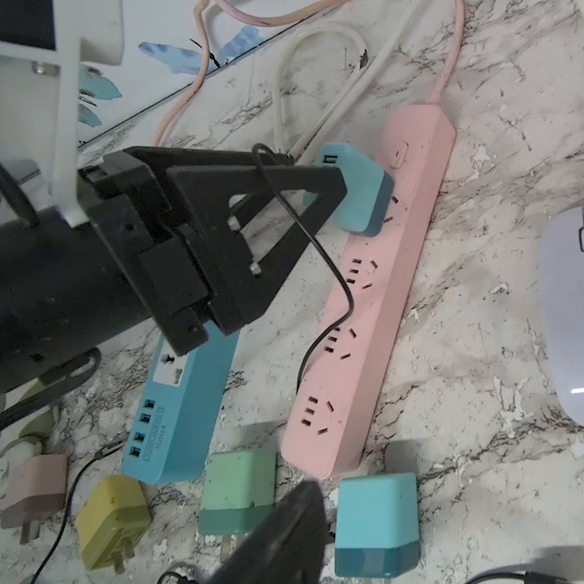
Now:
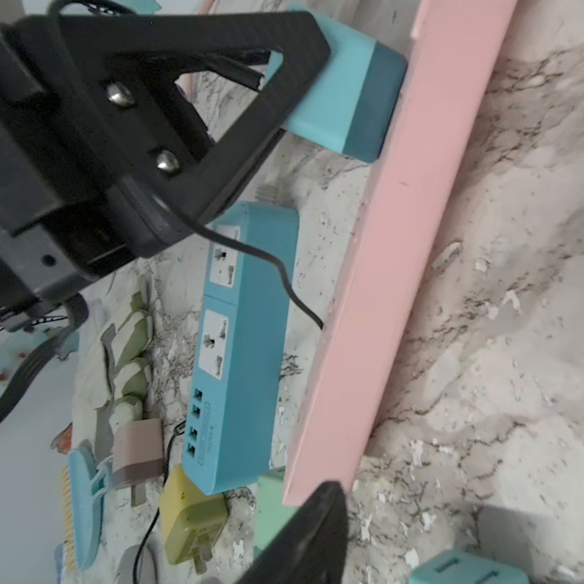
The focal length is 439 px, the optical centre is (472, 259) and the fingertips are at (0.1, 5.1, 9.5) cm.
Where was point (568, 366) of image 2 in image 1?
[444, 347]
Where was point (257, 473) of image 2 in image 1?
[198, 467]
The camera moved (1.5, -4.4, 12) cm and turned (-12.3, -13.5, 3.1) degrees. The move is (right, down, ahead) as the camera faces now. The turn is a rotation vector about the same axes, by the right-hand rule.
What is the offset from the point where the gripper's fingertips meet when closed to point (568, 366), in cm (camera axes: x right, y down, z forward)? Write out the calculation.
In image 1: (444, 347)
Lens distortion: small
Corrected for the turn = (444, 347) rotated by (12.3, 13.5, -3.1) degrees = (550, 250)
Disparity in y = 250 − 366 = -116 px
Pixels from centre = 250 − 259 = -9 px
Depth = (focal length × move down − pixels from centre × move ahead) ÷ disparity = (439 × (-4.4) − (-9) × 12) ÷ (-116) = (-1931.6 − (-108)) ÷ (-116) = -1823.6 ÷ (-116) = 15.7 cm
Right of the camera ≈ 3.4 cm
Down from the camera ≈ 3.6 cm
From the fingertips = (right, down, depth) − fingertips = (3.4, 3.6, 15.7) − (0.1, 5.1, 9.5) = (3.3, -1.5, 6.2) cm
Between the fingers? no
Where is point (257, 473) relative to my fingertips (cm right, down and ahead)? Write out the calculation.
In image 1: (198, 467)
Lens distortion: small
Corrected for the turn = (198, 467) rotated by (12.3, 13.5, -3.1) degrees = (346, 355)
Disparity in y = 355 − 473 = -118 px
Pixels from centre = 355 − 259 = 96 px
Depth = (focal length × move down − pixels from centre × move ahead) ÷ disparity = (439 × (-4.4) − 96 × 12) ÷ (-118) = (-1931.6 − 1152) ÷ (-118) = -3083.6 ÷ (-118) = 26.1 cm
Right of the camera ≈ -12.8 cm
Down from the camera ≈ 11.9 cm
From the fingertips = (right, down, depth) − fingertips = (-12.8, 11.9, 26.1) − (0.1, 5.1, 9.5) = (-12.9, 6.8, 16.6) cm
Between the fingers? no
